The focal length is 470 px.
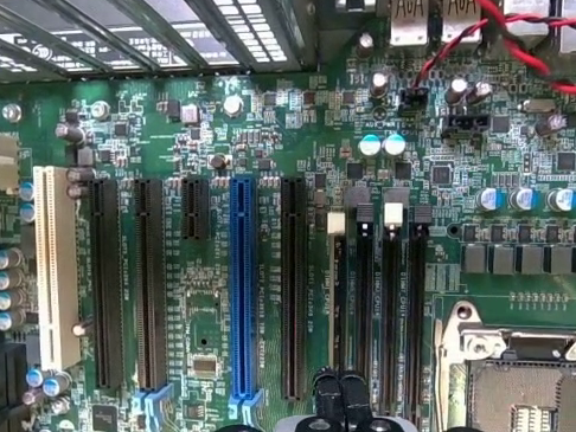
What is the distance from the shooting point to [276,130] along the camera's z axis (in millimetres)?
193

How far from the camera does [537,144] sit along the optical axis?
0.178 metres

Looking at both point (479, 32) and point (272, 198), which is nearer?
point (479, 32)

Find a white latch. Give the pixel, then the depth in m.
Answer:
(334, 223), 0.171 m

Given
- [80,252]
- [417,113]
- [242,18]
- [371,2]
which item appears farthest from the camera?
[80,252]

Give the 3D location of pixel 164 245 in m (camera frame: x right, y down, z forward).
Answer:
(-0.053, 0.013, 0.201)

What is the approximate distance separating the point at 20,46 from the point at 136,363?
5.19 inches

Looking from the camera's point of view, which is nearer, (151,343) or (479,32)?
(479,32)

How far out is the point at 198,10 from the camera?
0.134 m

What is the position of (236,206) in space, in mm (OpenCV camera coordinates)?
(-20, -4, 186)

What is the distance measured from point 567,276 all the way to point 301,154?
114 mm

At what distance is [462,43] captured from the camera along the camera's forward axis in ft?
0.559

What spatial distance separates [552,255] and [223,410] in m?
0.148

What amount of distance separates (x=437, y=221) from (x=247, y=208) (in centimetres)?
7.6

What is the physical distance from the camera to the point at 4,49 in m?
0.171

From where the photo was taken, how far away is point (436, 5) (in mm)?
172

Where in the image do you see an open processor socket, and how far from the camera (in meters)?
[533, 398], 0.176 meters

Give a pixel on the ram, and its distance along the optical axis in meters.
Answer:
(338, 302), 0.187 meters

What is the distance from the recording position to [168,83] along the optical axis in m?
0.200

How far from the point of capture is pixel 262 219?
19.4cm
